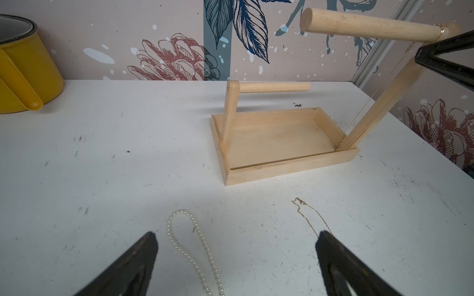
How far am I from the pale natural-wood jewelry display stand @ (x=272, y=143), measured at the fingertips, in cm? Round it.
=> 31
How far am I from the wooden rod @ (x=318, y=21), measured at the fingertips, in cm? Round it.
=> 19
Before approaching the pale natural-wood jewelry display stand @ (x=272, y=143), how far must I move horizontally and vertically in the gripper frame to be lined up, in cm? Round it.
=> 9 to the right, 8 down
